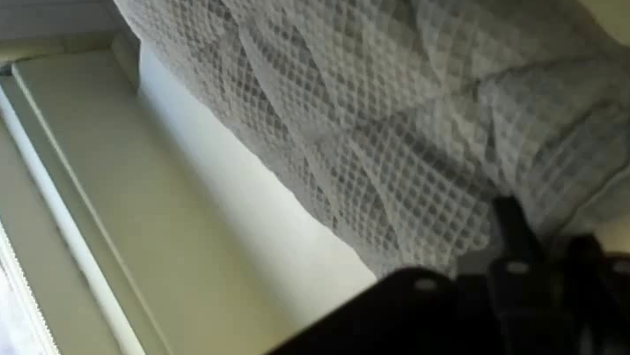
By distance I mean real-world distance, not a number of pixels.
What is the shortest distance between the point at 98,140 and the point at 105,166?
3.0 centimetres

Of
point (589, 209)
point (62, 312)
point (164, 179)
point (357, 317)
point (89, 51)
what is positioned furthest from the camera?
point (89, 51)

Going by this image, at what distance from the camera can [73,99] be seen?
0.603 m

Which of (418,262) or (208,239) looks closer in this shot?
(418,262)

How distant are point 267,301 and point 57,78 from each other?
0.941 ft

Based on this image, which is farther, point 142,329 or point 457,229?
point 142,329

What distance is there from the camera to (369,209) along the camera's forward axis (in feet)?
0.626

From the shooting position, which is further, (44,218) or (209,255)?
(44,218)

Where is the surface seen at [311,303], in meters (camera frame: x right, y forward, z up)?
(-0.002, 0.462, -0.089)

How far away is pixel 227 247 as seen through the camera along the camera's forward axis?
0.527m

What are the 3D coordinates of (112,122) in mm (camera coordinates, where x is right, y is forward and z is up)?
(-172, 592, 47)

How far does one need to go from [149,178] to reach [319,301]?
0.639 feet

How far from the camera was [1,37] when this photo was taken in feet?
2.025

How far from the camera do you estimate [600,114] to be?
0.142 meters

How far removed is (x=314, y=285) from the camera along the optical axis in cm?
45.2

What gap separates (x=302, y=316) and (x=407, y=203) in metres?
0.315

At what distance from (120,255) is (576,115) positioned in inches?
16.65

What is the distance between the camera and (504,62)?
0.505 ft

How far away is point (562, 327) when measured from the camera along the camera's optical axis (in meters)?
0.096

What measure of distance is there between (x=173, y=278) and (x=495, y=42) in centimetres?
39.0

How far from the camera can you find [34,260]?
54.4cm

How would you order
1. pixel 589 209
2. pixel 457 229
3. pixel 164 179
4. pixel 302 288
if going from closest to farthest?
1. pixel 589 209
2. pixel 457 229
3. pixel 302 288
4. pixel 164 179

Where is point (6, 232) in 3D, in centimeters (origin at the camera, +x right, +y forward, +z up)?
(-24.2, 56.0, -4.4)
